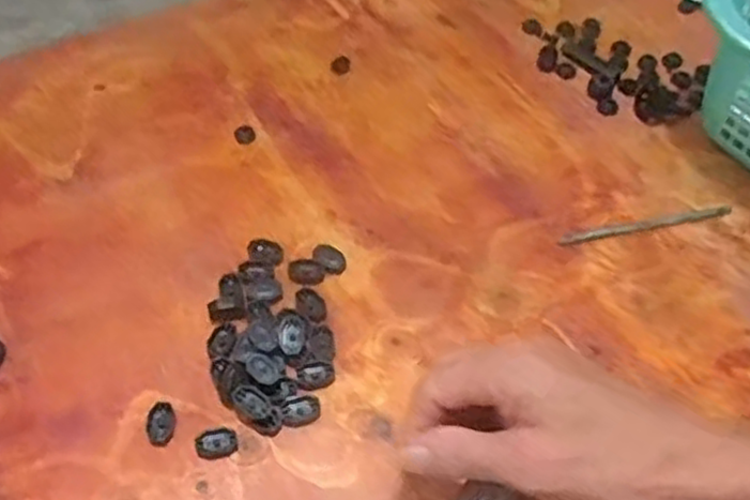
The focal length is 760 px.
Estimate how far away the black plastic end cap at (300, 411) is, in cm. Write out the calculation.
Edges: (279, 410), (320, 410)
Physical size ~ 2.2 cm
Size in the image = 320 - 279 = 41 px
Depth = focal length * physical size / size in the image = 760 * 2.2 / 41 = 40.8 cm
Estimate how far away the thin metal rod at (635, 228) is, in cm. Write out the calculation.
Edges: (559, 241), (731, 209)
Physical size ~ 11.1 cm
Size in the image = sqrt((731 - 559)**2 + (241 - 209)**2) = 175 px
Depth = focal length * physical size / size in the image = 760 * 11.1 / 175 = 48.2 cm
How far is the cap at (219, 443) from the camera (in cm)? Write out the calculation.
Edges: (194, 443), (238, 443)
Physical size ~ 2.3 cm
Size in the image = 238 - 194 = 44 px
Depth = focal length * physical size / size in the image = 760 * 2.3 / 44 = 39.7 cm
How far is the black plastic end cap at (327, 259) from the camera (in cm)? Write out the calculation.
Edges: (316, 245), (343, 272)
Physical size ~ 2.3 cm
Size in the image = sqrt((343 - 316)**2 + (272 - 245)**2) = 38 px
Depth = focal length * physical size / size in the image = 760 * 2.3 / 38 = 46.0 cm
